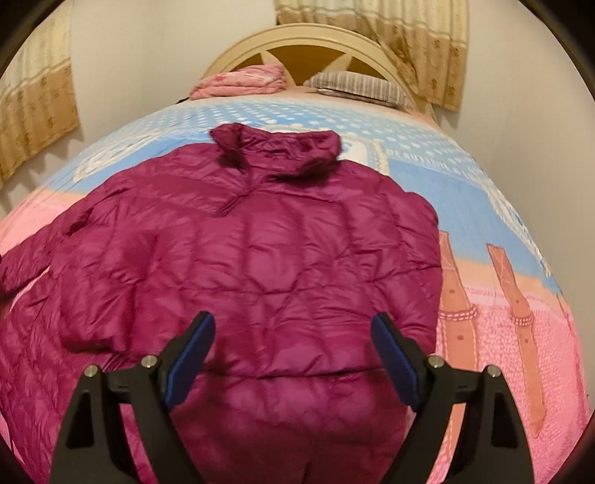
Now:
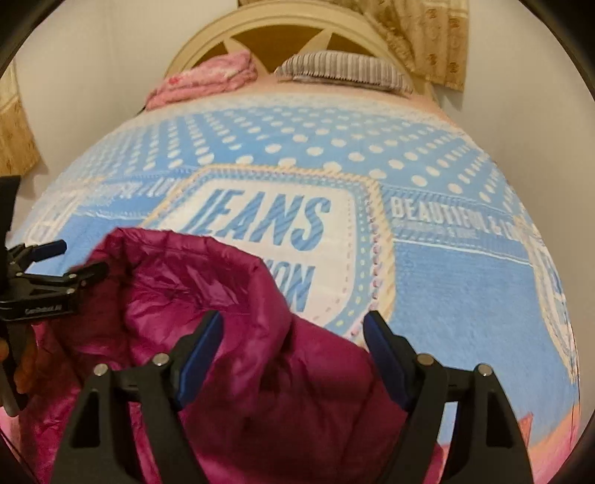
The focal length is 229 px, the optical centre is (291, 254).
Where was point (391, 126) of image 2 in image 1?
[391, 124]
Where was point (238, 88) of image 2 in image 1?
[273, 92]
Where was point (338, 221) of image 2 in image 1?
[357, 149]
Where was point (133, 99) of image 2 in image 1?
[169, 92]
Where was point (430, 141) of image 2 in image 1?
[418, 135]
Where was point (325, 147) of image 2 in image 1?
[347, 126]
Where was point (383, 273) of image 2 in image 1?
[382, 166]
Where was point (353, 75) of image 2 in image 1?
[367, 92]
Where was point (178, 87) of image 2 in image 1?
[223, 84]
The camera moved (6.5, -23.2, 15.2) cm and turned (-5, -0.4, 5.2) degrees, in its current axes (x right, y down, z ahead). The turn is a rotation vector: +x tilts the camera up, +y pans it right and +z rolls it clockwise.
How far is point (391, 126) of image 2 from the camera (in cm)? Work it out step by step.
Match in image 1: (391, 124)
Lens distortion: too large to triangulate
Estimated depth ≈ 47.3 cm
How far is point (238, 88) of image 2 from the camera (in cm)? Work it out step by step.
Match in image 1: (273, 92)
Lens distortion: too large to triangulate
Estimated depth ≈ 85.0 cm
